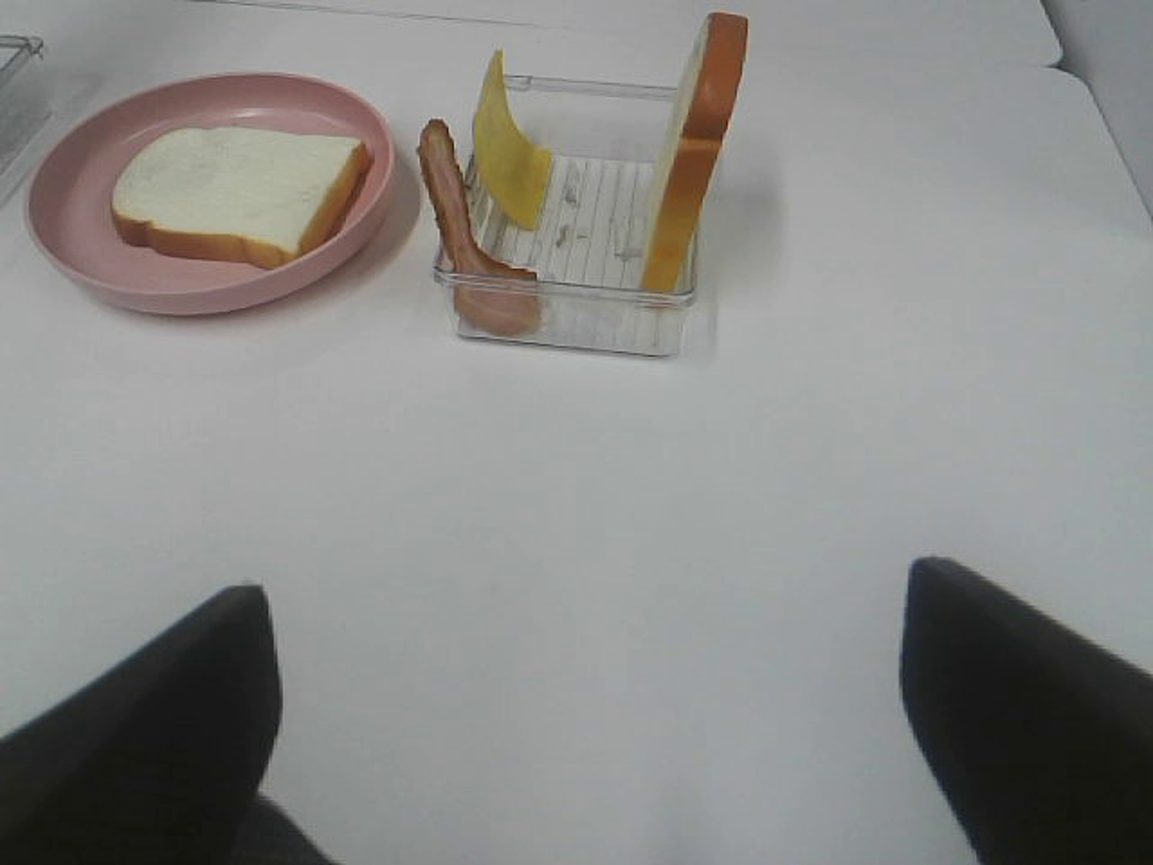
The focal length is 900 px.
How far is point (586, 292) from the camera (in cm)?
44.6
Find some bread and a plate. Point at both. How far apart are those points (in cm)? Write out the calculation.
Bread: at (226, 193), depth: about 51.4 cm
Plate: at (69, 197), depth: about 53.2 cm
Difference in the image plane: about 9.8 cm
Depth difference = 53.2 - 51.4 = 1.8 cm
Distance = sqrt(difference in the image plane^2 + depth difference^2) = sqrt(9.8^2 + 1.8^2) = 10.0 cm
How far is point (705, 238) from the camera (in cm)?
54.0
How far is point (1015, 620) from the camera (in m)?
0.098
